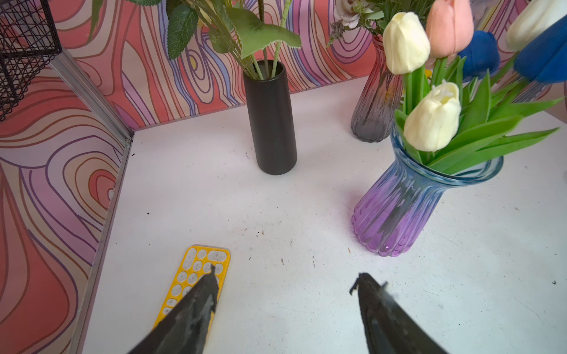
[request] To close the horizontal gap between the yellow calculator and the gripper by moving only the yellow calculator, should it be shifted right or left?
A: left
B: right
[reply] B: right
[request] In a 180-degree rotated copy of this photo, is the gripper to the right of the yellow calculator?
A: yes
B: no
[reply] B: no
